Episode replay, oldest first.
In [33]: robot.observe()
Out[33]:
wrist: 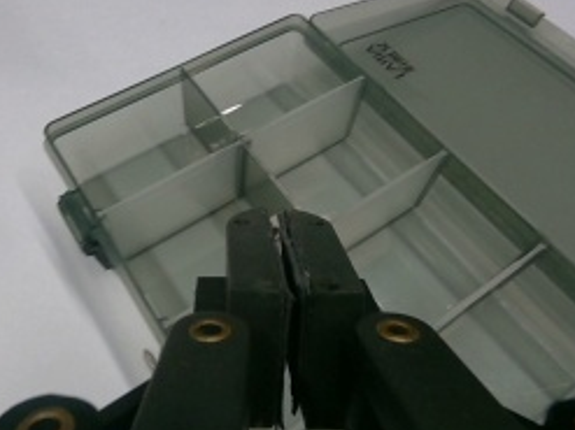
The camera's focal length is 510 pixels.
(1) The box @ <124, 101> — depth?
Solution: Roughly 20.7cm.
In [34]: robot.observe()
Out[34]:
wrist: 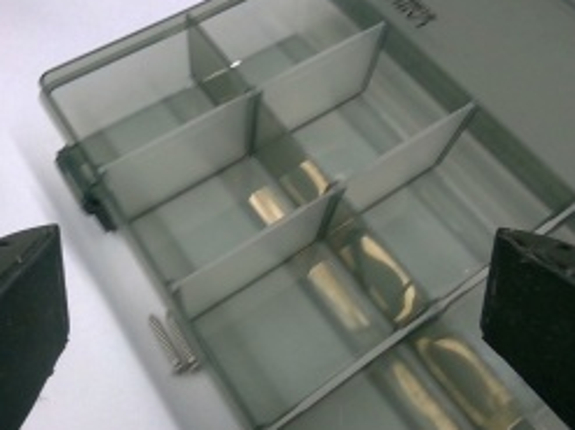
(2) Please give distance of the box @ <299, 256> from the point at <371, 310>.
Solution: Roughly 3.4cm.
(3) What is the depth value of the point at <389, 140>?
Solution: Roughly 22.9cm.
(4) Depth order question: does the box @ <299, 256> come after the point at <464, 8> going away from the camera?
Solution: Nope.
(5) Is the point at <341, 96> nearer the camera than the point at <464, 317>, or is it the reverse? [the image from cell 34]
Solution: The point at <464, 317>.
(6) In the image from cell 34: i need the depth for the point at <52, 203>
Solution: Roughly 19.9cm.
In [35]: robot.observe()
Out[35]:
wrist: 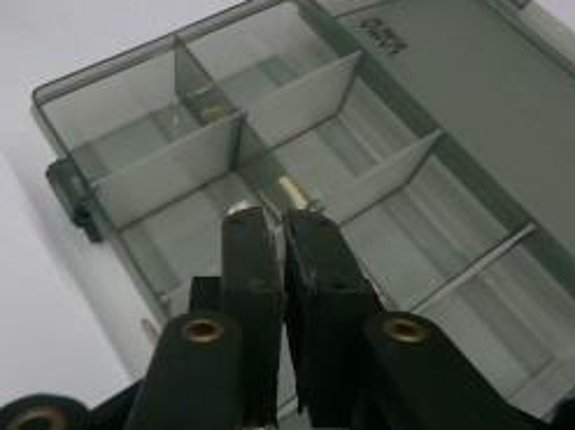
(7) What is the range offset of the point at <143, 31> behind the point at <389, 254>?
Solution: Roughly 3.8cm.
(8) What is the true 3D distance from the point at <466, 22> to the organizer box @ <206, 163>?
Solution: Roughly 17.8cm.
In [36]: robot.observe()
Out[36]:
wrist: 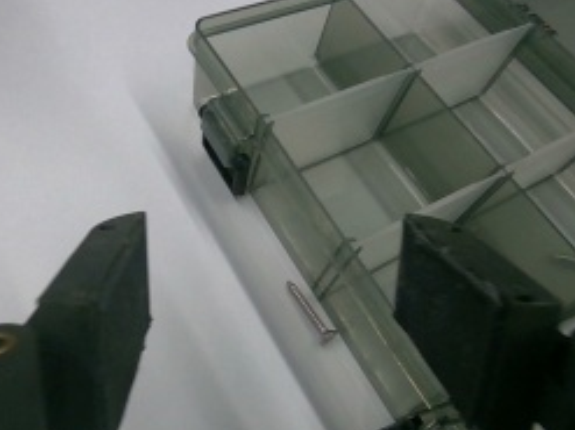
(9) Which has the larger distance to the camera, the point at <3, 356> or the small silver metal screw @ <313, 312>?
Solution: The small silver metal screw @ <313, 312>.
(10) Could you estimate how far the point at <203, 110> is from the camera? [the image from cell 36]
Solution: Roughly 17.3cm.
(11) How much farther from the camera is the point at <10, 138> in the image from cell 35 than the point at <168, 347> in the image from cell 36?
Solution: 5.9cm.
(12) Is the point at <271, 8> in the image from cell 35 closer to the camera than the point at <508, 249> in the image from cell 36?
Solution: Nope.
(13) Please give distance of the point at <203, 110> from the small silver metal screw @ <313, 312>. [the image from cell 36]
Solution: Roughly 7.9cm.
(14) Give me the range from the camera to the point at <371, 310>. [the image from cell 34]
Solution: Roughly 19.3cm.
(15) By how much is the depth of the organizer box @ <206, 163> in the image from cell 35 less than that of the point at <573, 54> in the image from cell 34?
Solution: 5.1cm.
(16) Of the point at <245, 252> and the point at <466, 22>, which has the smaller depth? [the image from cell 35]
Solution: The point at <245, 252>.
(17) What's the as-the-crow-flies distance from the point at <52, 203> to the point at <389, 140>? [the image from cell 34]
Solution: Roughly 14.7cm.
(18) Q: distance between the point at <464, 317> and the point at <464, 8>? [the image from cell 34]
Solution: Roughly 16.0cm.
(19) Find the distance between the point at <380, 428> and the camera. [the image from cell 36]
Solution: Roughly 16.1cm.
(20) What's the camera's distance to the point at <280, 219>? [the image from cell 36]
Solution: Roughly 17.6cm.
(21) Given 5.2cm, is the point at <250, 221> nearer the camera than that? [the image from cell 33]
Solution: Nope.
